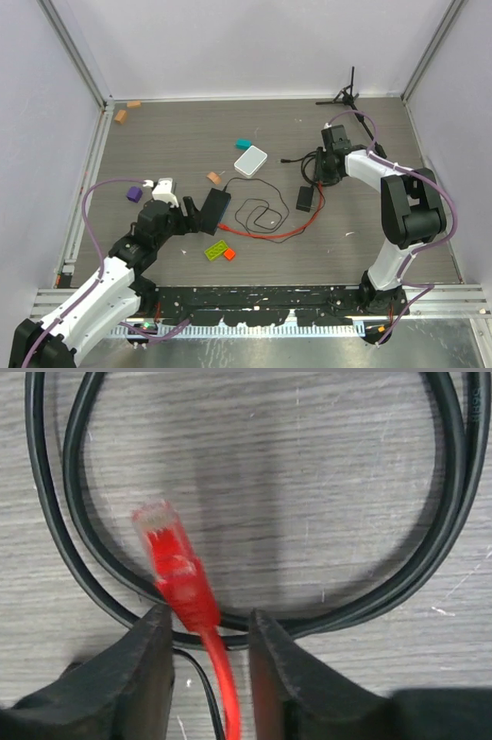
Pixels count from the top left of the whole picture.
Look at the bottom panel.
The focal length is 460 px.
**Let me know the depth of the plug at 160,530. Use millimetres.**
Roughly 144 millimetres.

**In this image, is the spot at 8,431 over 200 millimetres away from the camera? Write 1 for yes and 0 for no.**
0

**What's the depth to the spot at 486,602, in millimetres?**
Roughly 158 millimetres.

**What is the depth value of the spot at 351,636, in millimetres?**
Roughly 166 millimetres.

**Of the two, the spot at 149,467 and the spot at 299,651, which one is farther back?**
The spot at 149,467.

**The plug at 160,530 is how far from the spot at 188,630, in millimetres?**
Roughly 36 millimetres.

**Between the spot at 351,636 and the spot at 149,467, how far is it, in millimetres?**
Roughly 91 millimetres.

